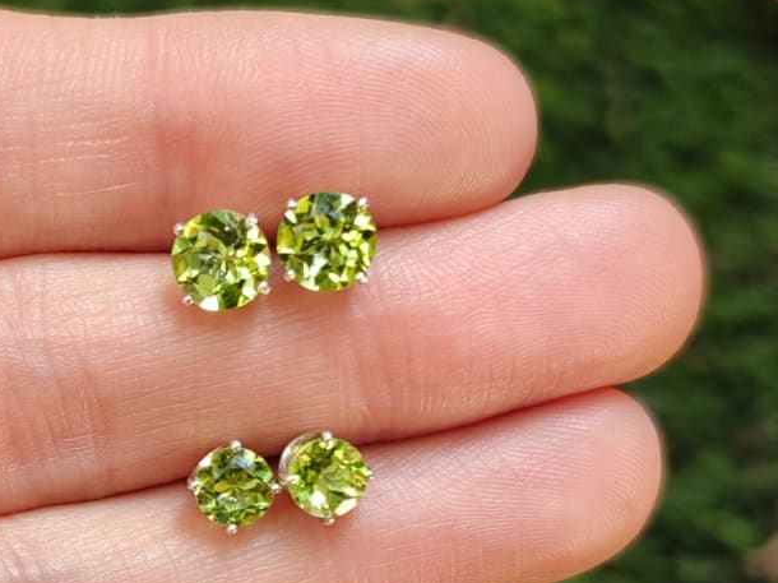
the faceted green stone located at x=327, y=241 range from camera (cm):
13
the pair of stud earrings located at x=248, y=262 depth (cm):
13
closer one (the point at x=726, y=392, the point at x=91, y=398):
point at x=91, y=398
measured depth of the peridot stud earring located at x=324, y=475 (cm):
13
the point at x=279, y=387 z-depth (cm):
13
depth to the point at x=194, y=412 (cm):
13
